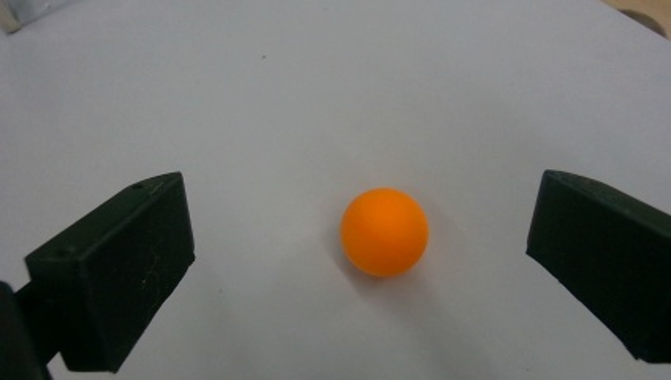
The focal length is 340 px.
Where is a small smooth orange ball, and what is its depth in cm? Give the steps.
Location: (383, 225)
Edge pixels: (341, 232), (428, 232)
Size in pixels = 428 - 341 = 87 px
Physical size ≈ 3.8 cm
Distance = focal length · physical size / size in pixels = 340 · 3.8 / 87 = 14.9 cm
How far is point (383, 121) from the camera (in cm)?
20.4
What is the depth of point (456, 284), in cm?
16.6
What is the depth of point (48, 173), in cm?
20.4
